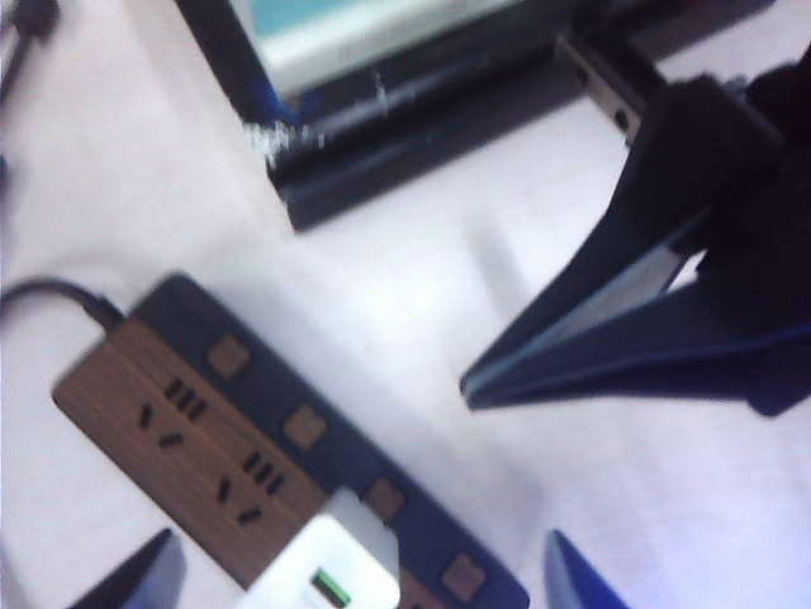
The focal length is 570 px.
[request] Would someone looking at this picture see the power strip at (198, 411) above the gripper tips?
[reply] Yes.
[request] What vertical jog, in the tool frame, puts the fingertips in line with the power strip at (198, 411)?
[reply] Down 6.8 centimeters.
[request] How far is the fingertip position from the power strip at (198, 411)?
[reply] About 15.4 centimeters.
